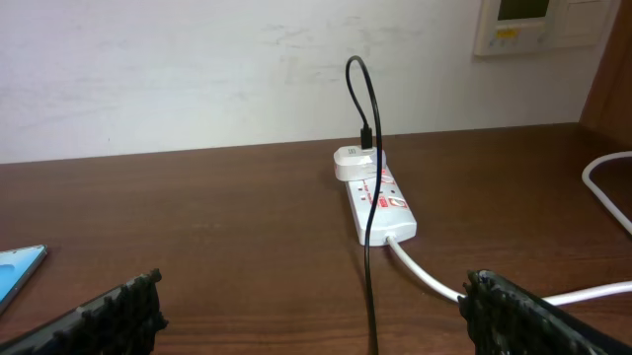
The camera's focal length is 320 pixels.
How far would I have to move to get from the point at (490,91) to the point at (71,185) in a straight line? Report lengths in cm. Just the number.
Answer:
75.0
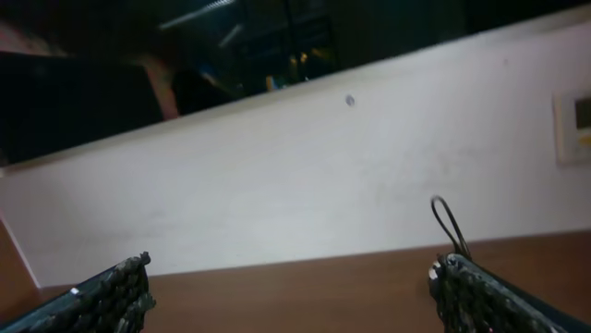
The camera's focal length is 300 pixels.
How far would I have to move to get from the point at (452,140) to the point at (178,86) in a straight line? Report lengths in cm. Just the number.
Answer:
60.9
